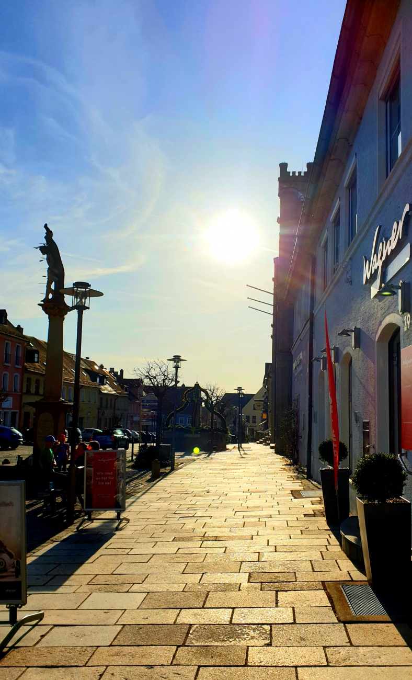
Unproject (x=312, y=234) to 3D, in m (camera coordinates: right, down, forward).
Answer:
(3.04, -3.03, 17.02)

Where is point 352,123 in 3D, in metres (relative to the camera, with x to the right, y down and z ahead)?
(2.67, -3.93, 10.82)

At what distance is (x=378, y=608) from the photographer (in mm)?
5375

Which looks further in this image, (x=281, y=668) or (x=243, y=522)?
(x=243, y=522)

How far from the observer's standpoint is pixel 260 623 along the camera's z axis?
17.0ft

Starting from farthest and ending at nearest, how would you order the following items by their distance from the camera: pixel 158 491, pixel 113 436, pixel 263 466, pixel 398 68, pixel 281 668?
pixel 113 436 > pixel 263 466 > pixel 158 491 > pixel 398 68 > pixel 281 668

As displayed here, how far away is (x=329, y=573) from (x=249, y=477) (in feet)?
38.4

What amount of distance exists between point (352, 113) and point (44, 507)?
9.64 metres

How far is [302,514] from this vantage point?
1057 cm

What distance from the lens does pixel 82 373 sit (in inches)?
3009

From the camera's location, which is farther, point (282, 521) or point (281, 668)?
point (282, 521)

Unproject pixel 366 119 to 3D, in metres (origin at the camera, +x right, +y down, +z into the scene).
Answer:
(2.68, -3.67, 9.91)

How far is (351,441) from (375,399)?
3.03 metres

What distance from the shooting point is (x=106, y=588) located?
6.46 metres

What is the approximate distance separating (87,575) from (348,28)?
8.27 metres

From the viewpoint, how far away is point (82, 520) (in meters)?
11.0

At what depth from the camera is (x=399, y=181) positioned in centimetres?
735

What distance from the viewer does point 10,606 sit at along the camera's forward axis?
5145 millimetres

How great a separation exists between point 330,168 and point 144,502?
327 inches

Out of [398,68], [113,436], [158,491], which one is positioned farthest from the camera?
[113,436]

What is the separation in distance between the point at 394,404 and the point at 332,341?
17.0 feet

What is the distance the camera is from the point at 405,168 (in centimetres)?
704

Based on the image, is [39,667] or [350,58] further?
[350,58]
